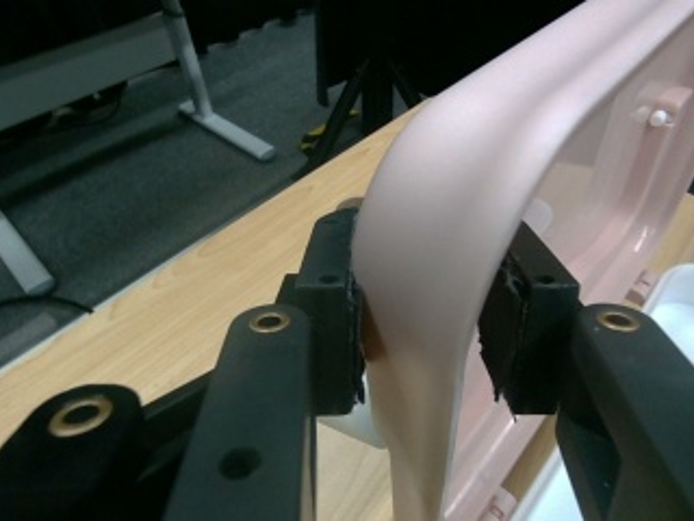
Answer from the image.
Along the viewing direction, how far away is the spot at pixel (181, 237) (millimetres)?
1426

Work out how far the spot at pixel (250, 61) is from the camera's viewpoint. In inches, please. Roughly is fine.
86

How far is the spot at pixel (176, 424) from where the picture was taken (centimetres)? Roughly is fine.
7

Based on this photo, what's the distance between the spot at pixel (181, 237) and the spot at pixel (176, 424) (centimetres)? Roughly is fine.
144

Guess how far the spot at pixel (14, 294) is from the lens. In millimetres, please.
1308

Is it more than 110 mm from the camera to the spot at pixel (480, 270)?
No.

